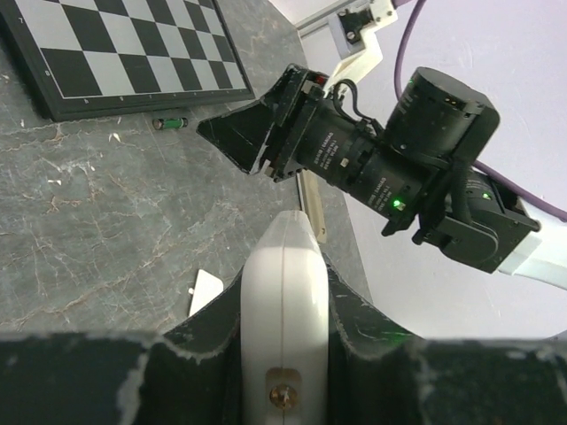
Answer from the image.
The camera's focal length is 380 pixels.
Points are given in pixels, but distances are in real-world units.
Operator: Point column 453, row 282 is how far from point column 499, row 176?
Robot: 49.0 cm
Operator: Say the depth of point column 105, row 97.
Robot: 29.8 cm
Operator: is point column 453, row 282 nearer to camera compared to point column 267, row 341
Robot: no
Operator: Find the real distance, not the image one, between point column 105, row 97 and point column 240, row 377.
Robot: 27.8 cm
